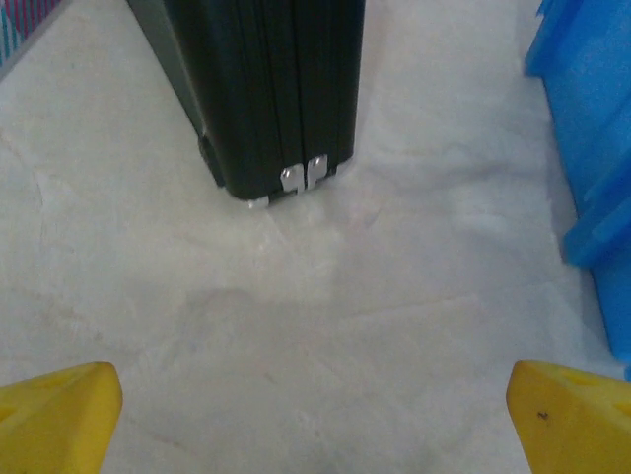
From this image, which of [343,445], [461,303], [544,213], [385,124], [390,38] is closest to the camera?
[343,445]

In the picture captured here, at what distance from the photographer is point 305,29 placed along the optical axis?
119 mm

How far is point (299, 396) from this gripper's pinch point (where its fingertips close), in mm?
64

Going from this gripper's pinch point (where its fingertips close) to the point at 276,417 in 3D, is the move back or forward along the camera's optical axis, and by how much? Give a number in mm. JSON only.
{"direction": "forward", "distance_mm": 54}

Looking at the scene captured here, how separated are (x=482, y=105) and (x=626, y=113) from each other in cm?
8.6

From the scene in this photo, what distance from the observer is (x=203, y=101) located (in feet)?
0.426

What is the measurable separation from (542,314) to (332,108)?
124mm

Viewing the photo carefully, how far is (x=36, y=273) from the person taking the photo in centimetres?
18.1

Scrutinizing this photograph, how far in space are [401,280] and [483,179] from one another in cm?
7.6

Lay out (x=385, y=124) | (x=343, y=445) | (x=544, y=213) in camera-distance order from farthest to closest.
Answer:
(x=385, y=124) > (x=544, y=213) > (x=343, y=445)

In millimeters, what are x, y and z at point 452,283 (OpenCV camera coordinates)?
(64, 20, 173)

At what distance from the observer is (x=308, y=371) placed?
0.155 m

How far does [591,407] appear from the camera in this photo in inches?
2.66

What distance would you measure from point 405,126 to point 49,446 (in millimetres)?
212

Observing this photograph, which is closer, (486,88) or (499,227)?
(499,227)

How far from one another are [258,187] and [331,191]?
0.159 ft

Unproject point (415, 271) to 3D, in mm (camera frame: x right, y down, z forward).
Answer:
(48, 15, 177)

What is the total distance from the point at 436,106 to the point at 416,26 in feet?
0.274

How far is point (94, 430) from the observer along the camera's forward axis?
0.083m

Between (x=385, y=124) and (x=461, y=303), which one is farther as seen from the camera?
(x=385, y=124)

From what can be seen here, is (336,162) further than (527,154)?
No

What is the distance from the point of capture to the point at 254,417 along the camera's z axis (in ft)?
0.482

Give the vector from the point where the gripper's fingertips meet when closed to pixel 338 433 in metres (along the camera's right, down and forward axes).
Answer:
(0.010, 0.037, 0.051)

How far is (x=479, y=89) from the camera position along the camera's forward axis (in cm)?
23.9

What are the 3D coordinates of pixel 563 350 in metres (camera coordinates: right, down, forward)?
(0.104, 0.046, 0.157)

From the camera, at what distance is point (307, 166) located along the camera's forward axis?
6.70 inches

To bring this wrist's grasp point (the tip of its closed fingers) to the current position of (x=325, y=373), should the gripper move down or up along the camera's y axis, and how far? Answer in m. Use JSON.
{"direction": "down", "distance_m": 0.019}
